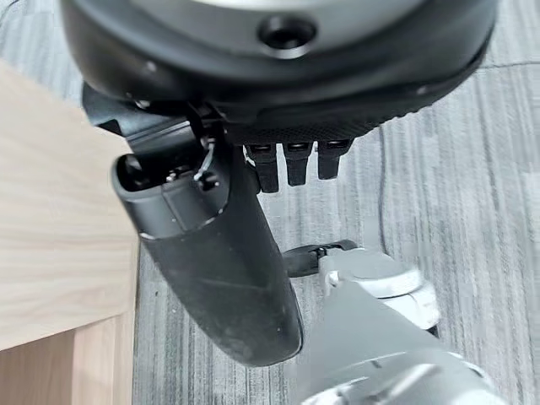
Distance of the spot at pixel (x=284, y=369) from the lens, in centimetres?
58.3 cm
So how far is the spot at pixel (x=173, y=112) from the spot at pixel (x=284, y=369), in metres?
0.653 m
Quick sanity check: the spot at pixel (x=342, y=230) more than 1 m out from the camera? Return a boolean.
false
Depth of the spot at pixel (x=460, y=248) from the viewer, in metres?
0.562 m
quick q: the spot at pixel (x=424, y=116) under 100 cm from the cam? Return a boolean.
true
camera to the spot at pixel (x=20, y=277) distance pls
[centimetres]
36.8 cm
